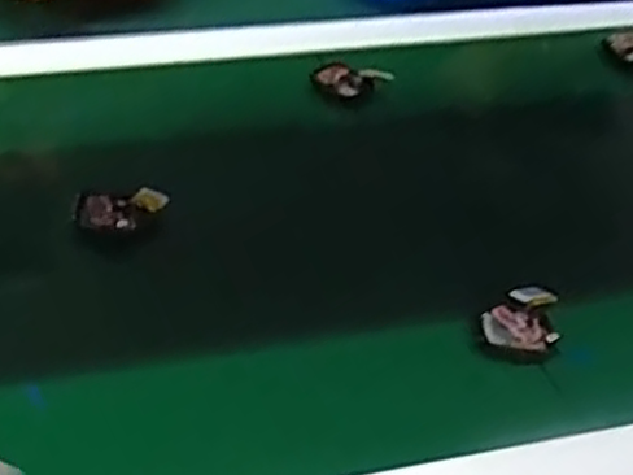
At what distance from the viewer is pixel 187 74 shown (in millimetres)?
761

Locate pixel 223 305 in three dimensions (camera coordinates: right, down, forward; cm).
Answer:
(-7.7, 5.6, 76.7)

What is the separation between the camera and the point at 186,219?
30.57 inches

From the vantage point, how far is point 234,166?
75.6 centimetres

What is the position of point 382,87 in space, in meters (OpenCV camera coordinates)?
(0.046, -0.114, 0.760)

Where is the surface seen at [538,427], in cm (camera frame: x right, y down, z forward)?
(12.4, 11.0, 56.0)

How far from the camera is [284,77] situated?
745mm

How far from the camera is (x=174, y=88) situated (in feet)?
2.515

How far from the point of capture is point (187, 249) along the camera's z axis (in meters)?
0.776

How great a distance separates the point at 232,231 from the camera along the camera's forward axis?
2.494 ft

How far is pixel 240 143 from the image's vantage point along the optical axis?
0.747 m

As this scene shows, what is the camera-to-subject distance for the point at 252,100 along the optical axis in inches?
29.20
